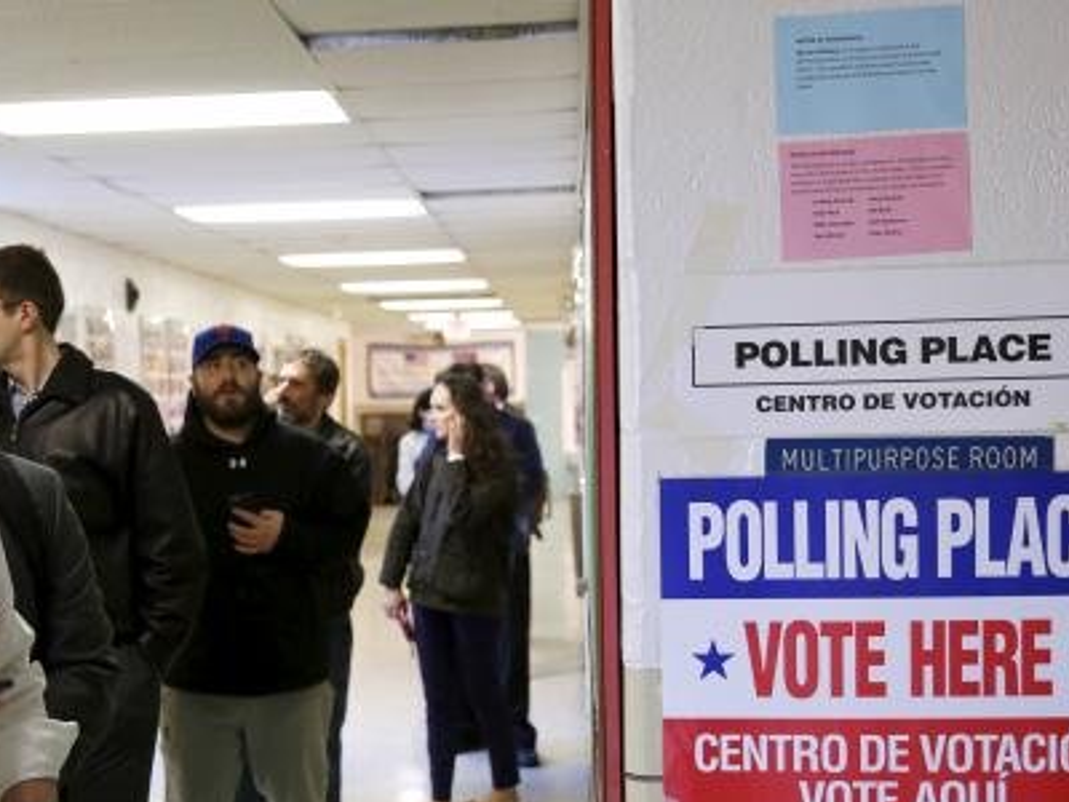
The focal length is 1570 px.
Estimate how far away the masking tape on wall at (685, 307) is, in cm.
156.2
